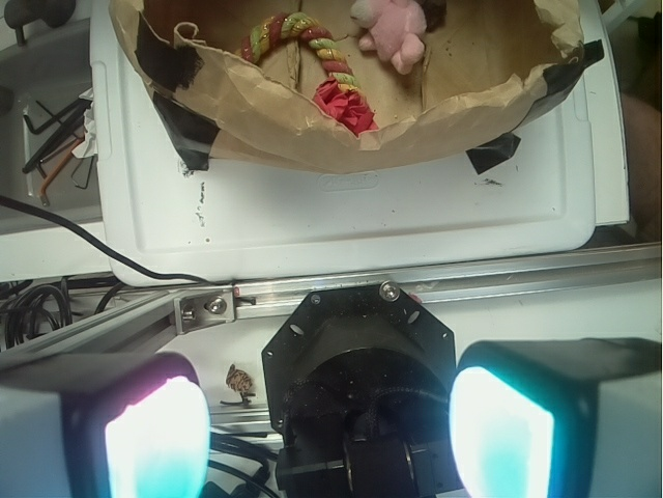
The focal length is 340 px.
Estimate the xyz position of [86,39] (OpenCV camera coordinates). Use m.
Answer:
(-0.205, -0.190, 0.281)

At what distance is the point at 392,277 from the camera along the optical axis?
27.5cm

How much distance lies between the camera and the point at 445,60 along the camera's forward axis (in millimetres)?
273

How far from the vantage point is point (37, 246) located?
0.925 feet

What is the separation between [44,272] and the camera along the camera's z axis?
0.283 m

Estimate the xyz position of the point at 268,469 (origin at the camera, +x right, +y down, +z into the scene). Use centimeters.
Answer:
(-3.9, 18.0, 27.7)

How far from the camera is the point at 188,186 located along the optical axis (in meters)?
0.275

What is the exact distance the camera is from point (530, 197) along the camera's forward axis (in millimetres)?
273

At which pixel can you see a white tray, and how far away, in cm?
(341, 218), 27.4 cm

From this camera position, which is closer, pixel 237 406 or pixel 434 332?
pixel 434 332

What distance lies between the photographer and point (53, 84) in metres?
0.295

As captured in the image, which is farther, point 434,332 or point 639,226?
point 639,226

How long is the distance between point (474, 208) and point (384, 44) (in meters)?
0.146

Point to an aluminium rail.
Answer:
(414, 285)

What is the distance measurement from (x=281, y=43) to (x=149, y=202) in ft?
0.558

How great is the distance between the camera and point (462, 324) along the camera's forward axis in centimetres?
27.7

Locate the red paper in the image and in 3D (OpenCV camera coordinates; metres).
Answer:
(348, 104), at (0.024, -0.107, 0.244)

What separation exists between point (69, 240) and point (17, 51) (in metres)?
0.198

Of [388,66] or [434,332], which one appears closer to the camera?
[434,332]

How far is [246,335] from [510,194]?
245 mm
